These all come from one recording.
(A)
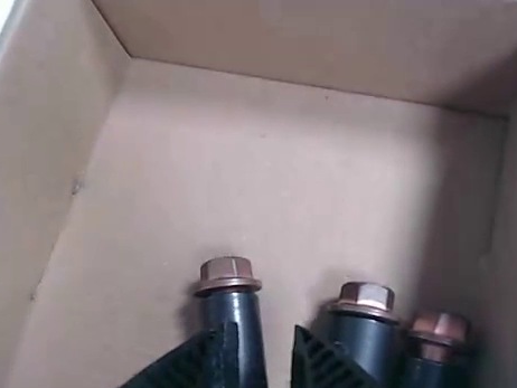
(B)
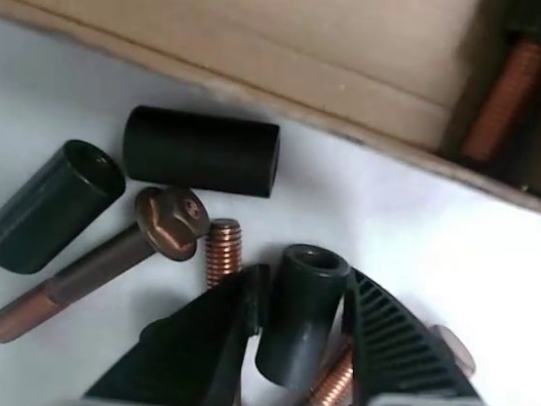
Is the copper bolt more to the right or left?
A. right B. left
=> B
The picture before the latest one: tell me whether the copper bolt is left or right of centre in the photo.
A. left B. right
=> B
